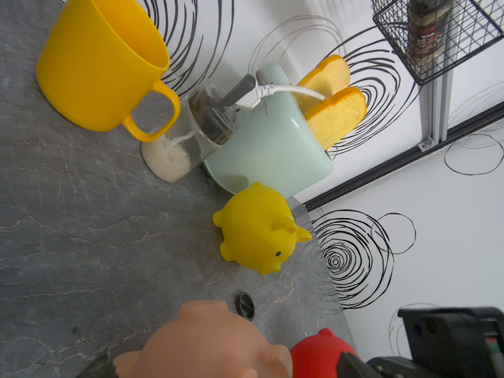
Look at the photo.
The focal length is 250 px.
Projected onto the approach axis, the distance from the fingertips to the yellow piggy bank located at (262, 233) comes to 0.21 meters.
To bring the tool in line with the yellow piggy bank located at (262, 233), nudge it right.
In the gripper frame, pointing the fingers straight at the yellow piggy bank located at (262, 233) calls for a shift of 0.05 meters to the right and 0.07 meters down.
